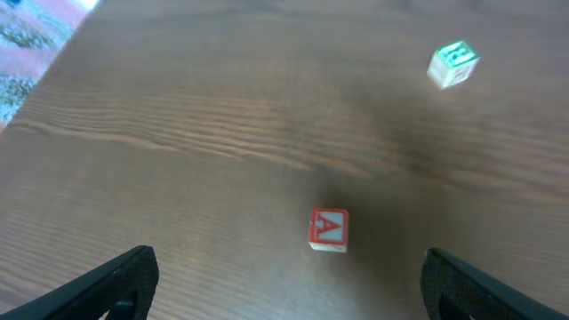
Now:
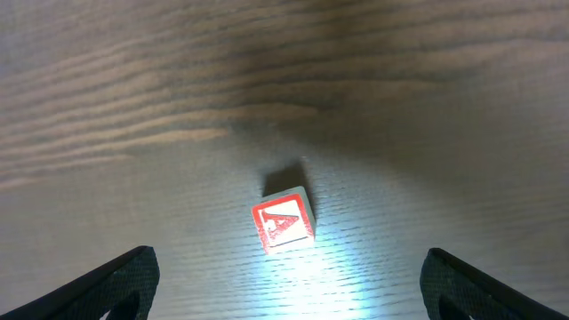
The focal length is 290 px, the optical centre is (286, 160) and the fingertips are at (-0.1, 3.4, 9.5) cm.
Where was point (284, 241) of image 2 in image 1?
[324, 238]
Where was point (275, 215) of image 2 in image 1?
[325, 219]
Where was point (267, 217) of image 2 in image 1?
[320, 218]
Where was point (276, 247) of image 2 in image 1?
[317, 241]
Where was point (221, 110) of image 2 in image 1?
[314, 155]
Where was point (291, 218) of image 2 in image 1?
[335, 225]
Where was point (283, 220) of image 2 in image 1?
[329, 224]
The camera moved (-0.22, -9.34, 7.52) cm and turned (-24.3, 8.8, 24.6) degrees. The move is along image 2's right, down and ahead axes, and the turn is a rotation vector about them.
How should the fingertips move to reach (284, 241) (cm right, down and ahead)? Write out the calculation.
Match in image 1: (324, 238)
Lens distortion: small
Without the rotation = (324, 238) rotated by (24.3, -8.8, -24.6) degrees = (282, 103)
Parallax in y = 103 - 241 = -138 px
Pixels from centre = 103 - 160 = -57 px
Depth = (focal length × move down - pixels from centre × move ahead) / parallax = (290 × (-9.34) - (-57) × 7.52) / (-138) = (-2708.6 - (-428.64)) / (-138) = -2279.96 / (-138) = 16.5 cm
Right of the camera = (x - centre x) × depth / focal length = (284 - 286) × 16.5 / 290 = -0.1 cm
Down from the camera = (y - centre y) × depth / focal length = (241 - 160) × 16.5 / 290 = 4.6 cm
Offset = (right, down, depth) - fingertips = (-0.1, 4.6, 16.5) - (-0.1, 3.4, 9.5) = (0.0, 1.2, 7.0) cm
Is that point where the fingertips would close? no
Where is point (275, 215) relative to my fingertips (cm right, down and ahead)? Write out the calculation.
Match in image 1: (325, 219)
Lens distortion: small
Without the rotation = (325, 219) rotated by (24.3, -8.8, -24.6) degrees = (276, 85)
Parallax in y = 85 - 215 = -130 px
Pixels from centre = 85 - 160 = -75 px
Depth = (focal length × move down - pixels from centre × move ahead) / parallax = (290 × (-9.34) - (-75) × 7.52) / (-130) = (-2708.6 - (-564)) / (-130) = -2144.6 / (-130) = 16.5 cm
Right of the camera = (x - centre x) × depth / focal length = (275 - 286) × 16.5 / 290 = -0.6 cm
Down from the camera = (y - centre y) × depth / focal length = (215 - 160) × 16.5 / 290 = 3.1 cm
Offset = (right, down, depth) - fingertips = (-0.6, 3.1, 16.5) - (-0.1, 3.4, 9.5) = (-0.5, -0.3, 7.0) cm
Is that point where the fingertips would close? no
